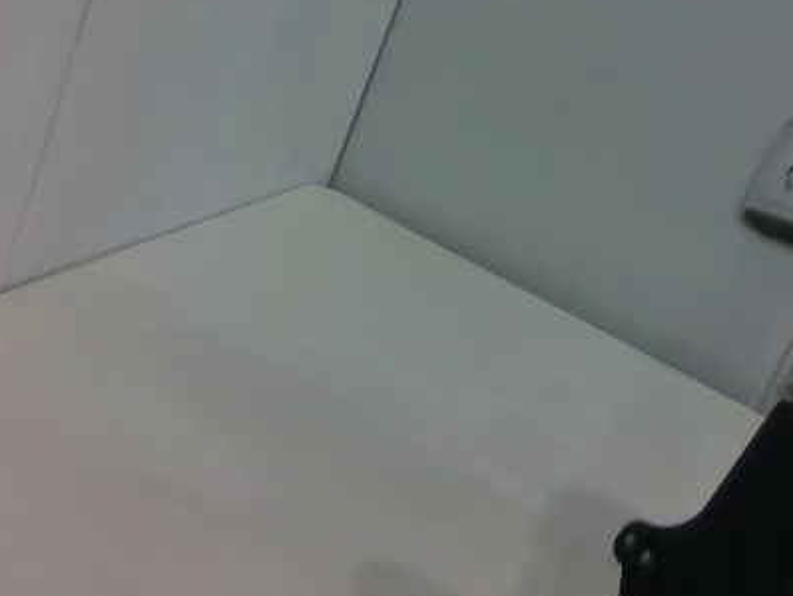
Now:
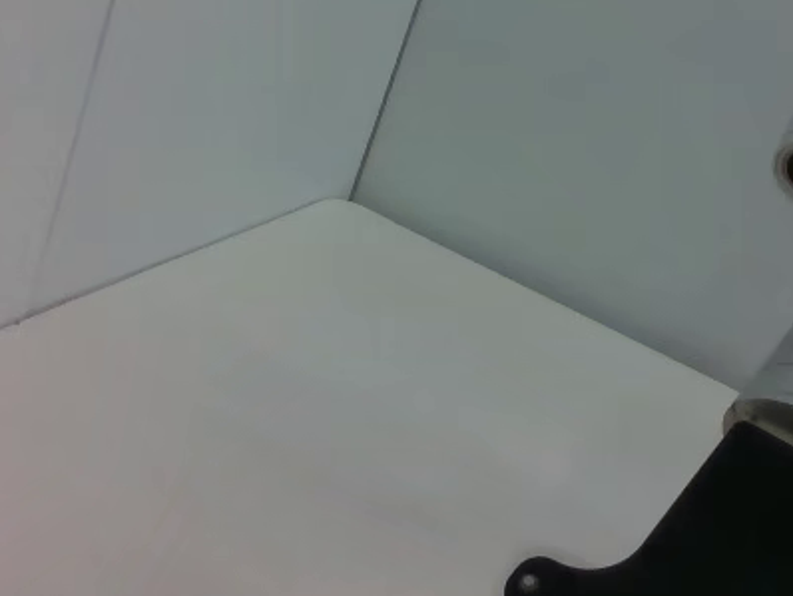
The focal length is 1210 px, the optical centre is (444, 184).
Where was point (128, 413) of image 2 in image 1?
[101, 391]
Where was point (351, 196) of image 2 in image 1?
[331, 182]
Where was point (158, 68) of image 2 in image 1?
[140, 48]
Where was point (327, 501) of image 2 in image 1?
[298, 483]
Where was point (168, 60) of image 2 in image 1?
[151, 41]
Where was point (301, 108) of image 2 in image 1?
[283, 94]
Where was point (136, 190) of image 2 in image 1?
[115, 169]
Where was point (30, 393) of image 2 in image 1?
[4, 368]
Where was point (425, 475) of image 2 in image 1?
[396, 460]
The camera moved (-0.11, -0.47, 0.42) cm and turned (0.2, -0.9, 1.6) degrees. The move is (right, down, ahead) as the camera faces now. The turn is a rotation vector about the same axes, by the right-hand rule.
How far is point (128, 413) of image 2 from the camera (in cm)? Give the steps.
In image 1: (101, 391)
Lens distortion: small
Corrected for the turn = (101, 391) rotated by (-0.2, 0.9, -1.6) degrees = (127, 404)
Shift in y = 404 − 413 = -9 px, too small to triangulate
Depth by eye ≈ 63.0 cm
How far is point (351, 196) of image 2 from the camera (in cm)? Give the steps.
In image 1: (331, 182)
Lens distortion: small
Corrected for the turn = (331, 182) rotated by (-0.2, 0.9, -1.6) degrees = (350, 189)
Shift in y = 189 − 196 = -7 px, too small to triangulate
Depth by eye ≈ 104.8 cm
